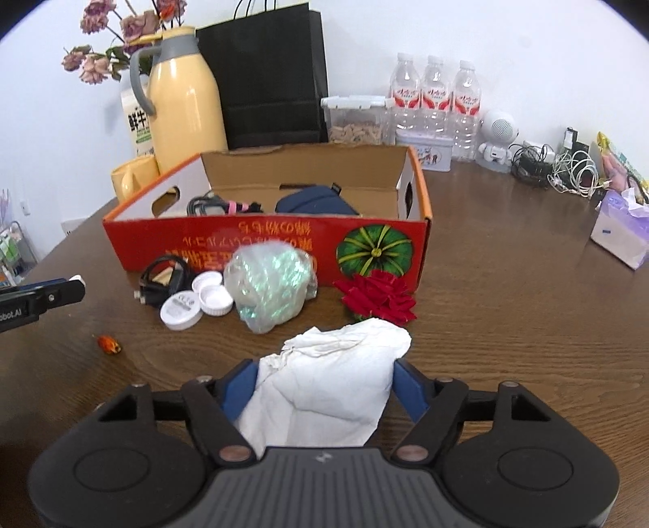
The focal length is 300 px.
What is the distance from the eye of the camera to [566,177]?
0.473 metres

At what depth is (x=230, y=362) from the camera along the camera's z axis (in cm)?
20.7

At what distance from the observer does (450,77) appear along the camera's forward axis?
0.467 meters

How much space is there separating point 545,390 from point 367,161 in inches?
14.01

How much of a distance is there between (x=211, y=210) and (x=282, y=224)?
5.24 inches

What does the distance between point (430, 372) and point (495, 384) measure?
0.048 m

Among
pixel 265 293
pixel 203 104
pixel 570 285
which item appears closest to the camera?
pixel 265 293

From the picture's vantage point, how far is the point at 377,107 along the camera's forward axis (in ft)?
1.456

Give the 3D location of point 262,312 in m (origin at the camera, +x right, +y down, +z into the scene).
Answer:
(-0.043, 0.014, 0.203)

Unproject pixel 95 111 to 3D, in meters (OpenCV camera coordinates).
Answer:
(-0.730, -0.576, 0.615)

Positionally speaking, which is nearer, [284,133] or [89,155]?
[284,133]

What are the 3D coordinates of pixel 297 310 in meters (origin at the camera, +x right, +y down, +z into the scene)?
(-0.021, 0.013, 0.224)

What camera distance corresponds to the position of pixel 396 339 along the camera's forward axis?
14.3cm

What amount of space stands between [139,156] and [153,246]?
429 mm

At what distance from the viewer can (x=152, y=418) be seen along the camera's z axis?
66mm

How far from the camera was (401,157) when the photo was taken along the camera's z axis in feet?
1.251

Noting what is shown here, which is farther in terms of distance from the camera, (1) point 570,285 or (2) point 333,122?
(2) point 333,122

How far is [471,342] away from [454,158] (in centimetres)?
49.9

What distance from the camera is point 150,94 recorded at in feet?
1.196

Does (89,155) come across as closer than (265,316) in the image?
No

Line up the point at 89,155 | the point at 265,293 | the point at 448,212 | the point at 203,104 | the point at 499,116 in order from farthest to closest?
the point at 89,155 → the point at 499,116 → the point at 203,104 → the point at 448,212 → the point at 265,293

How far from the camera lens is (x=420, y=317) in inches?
9.12

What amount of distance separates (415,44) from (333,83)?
203 millimetres
